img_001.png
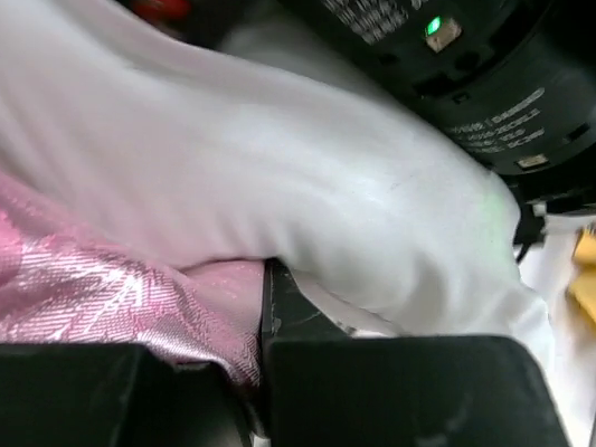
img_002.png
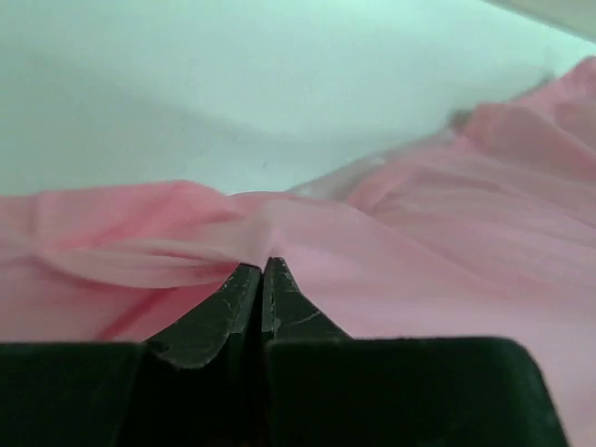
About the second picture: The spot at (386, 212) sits 15 inches from the camera.
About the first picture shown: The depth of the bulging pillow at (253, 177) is 5 inches.
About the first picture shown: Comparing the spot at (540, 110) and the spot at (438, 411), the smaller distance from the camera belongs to the spot at (438, 411).
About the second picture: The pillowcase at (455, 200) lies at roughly 15 inches from the camera.
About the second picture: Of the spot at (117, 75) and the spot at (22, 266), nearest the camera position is the spot at (22, 266).
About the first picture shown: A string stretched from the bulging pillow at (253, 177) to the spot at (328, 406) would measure 4 inches.
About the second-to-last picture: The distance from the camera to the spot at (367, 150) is 5 inches.
